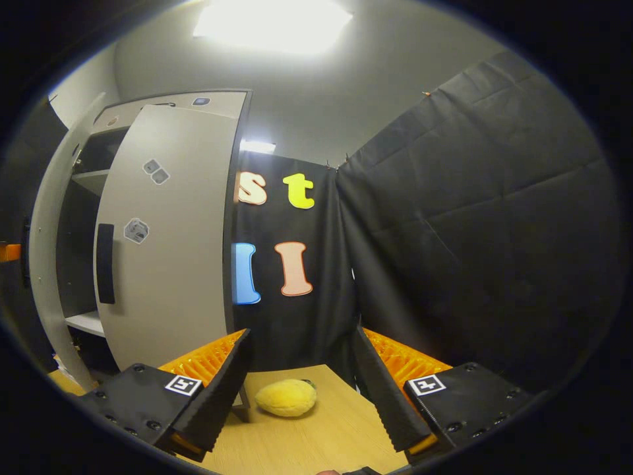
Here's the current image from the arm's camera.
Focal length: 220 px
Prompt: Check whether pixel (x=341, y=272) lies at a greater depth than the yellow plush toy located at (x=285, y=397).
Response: Yes.

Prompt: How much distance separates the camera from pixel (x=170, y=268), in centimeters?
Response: About 30.6cm.

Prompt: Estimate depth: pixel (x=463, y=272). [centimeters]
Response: About 53.3cm.

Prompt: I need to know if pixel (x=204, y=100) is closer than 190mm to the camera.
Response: No.

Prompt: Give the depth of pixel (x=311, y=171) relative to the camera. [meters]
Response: About 1.325m.

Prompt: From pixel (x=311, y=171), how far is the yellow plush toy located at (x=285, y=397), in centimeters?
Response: About 134.5cm.

